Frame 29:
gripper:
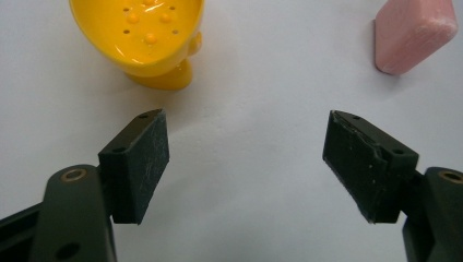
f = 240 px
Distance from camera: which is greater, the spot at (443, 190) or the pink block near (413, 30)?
pink block near (413, 30)
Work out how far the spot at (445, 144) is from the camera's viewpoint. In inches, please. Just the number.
7.5
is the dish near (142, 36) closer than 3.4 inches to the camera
No.
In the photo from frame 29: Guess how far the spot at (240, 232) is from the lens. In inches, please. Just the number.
5.4
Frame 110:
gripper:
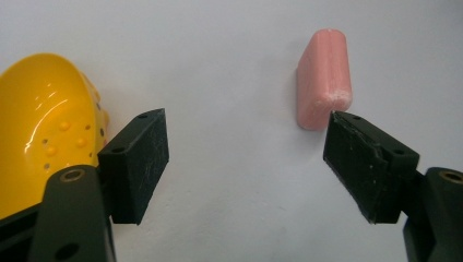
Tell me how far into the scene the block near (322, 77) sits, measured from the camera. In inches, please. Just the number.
7.2
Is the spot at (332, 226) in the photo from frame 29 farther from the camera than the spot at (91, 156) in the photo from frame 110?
No.
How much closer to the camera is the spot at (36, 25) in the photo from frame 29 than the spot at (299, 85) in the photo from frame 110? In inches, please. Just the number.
2.1
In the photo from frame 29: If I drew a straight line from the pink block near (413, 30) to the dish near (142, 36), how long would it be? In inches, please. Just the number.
7.7
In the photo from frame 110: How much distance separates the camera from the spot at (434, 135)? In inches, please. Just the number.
9.0
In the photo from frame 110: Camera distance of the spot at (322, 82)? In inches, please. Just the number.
7.1
